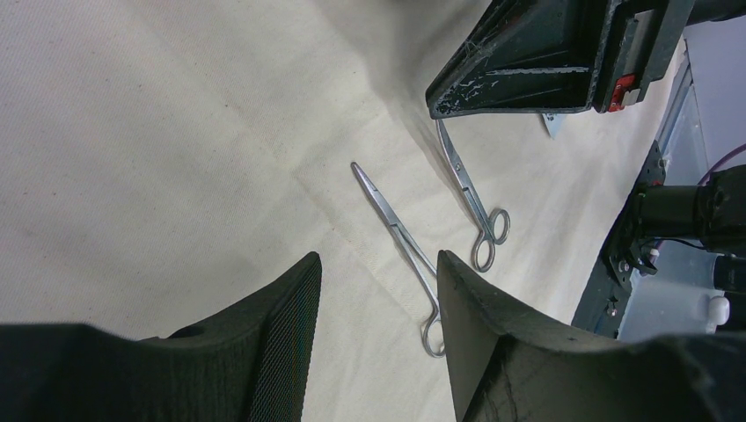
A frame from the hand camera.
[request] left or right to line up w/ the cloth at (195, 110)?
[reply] left
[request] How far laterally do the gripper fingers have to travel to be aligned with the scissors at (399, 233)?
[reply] 1.2 cm to the right
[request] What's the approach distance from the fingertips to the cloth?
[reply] 5.0 cm
